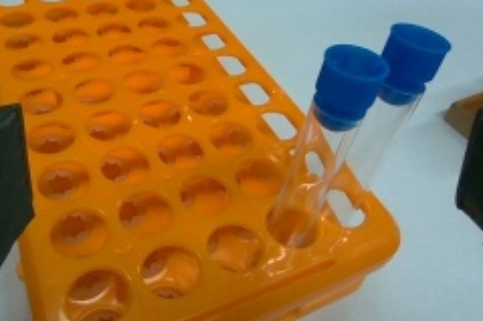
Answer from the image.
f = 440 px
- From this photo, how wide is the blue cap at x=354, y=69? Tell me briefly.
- Looks like 1.4 cm.
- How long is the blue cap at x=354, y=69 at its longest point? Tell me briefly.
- I make the blue cap at x=354, y=69 about 2.3 cm.
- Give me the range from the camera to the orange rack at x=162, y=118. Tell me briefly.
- 19.0 cm, roughly.
